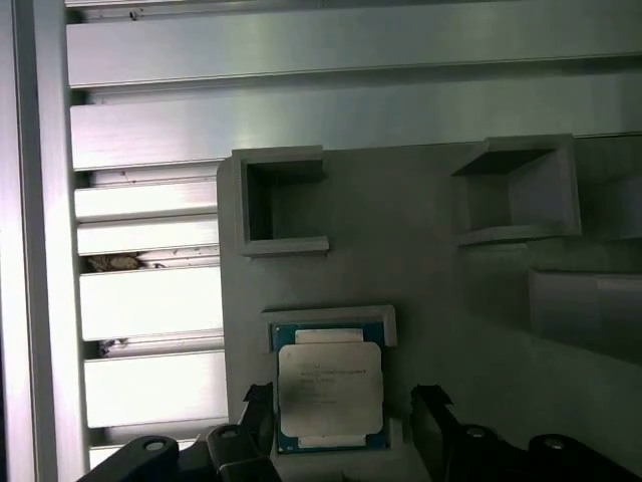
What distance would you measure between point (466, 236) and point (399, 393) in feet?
0.249

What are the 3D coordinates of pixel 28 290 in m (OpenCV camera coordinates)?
(-0.136, 0.021, 0.182)

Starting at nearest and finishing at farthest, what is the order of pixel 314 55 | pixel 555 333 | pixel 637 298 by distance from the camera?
pixel 637 298
pixel 555 333
pixel 314 55

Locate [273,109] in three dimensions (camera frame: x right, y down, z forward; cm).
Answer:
(-2.3, -6.5, 18.8)

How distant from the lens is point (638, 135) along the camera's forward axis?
0.193 m

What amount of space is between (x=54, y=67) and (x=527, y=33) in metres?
0.230

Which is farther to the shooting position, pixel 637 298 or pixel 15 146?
pixel 15 146

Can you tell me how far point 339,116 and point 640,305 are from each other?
138mm

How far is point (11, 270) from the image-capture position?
7.16 inches

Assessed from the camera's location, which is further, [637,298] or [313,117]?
[313,117]

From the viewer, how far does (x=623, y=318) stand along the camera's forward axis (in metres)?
0.132

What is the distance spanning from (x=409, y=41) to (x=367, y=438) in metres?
0.184

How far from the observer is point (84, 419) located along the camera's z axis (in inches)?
7.15

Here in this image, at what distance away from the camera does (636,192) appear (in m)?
0.164

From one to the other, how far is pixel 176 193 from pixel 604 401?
0.222 m

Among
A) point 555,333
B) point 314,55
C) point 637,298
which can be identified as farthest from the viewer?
point 314,55

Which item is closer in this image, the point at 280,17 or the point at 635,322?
the point at 635,322

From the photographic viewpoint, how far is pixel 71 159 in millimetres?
186

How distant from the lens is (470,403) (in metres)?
0.180

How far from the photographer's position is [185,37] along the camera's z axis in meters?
0.189

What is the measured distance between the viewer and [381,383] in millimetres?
164

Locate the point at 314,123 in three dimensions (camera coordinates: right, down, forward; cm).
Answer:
(-0.3, -5.8, 18.8)

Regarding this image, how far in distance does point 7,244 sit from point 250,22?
15.5 centimetres
